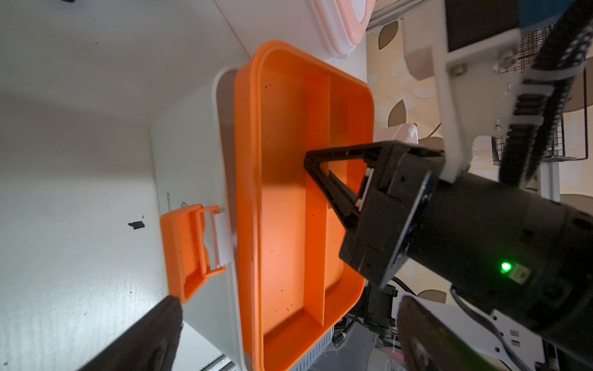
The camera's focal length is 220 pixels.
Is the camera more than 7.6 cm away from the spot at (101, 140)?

Yep

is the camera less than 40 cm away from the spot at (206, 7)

Yep

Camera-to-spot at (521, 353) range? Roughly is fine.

27 cm

